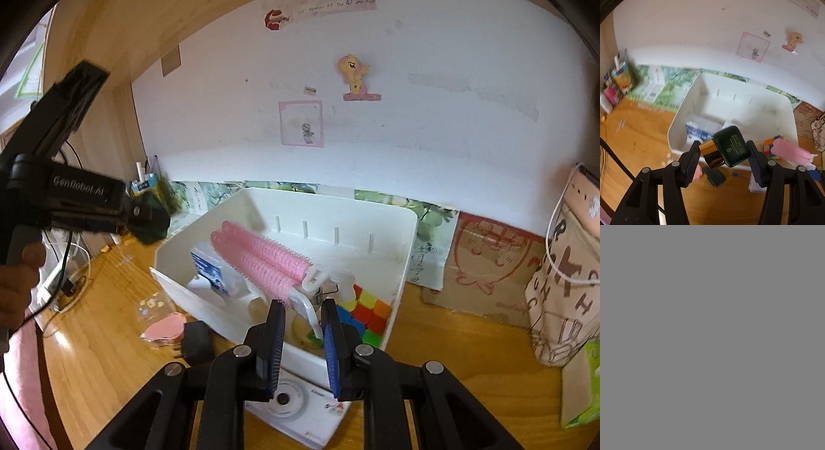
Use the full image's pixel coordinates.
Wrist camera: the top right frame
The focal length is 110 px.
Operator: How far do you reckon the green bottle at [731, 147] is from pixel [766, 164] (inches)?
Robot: 1.4
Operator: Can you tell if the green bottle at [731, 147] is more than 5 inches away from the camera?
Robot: no
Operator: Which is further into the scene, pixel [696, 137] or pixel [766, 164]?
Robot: pixel [696, 137]
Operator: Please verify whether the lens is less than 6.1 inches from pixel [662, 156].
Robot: no
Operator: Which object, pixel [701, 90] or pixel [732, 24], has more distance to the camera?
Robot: pixel [701, 90]
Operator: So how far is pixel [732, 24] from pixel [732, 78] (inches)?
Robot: 6.5
